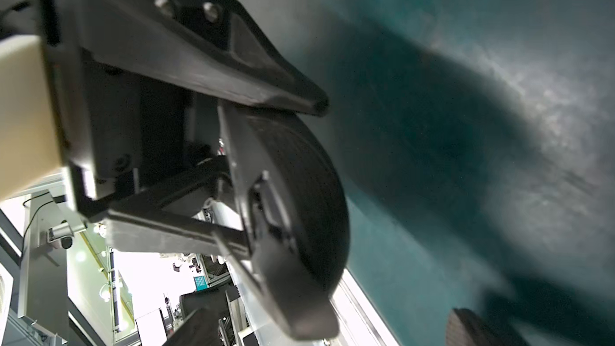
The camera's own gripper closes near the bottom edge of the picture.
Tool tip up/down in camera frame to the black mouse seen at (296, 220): up
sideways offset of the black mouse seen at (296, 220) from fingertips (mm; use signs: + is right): -8
